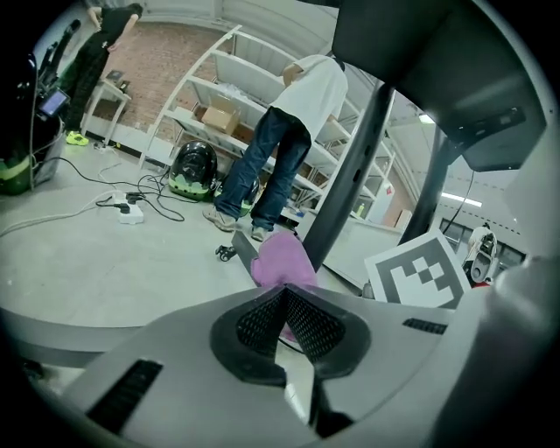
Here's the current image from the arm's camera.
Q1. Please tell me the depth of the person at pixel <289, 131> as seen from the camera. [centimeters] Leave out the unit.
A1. 67.8

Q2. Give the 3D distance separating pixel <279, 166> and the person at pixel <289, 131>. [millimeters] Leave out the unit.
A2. 214

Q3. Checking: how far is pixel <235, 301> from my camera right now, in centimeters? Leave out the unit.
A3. 7.7

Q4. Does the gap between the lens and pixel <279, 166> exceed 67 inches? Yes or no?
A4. no

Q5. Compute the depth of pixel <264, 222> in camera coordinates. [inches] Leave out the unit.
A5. 30.2

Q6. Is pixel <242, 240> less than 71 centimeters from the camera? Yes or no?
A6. yes

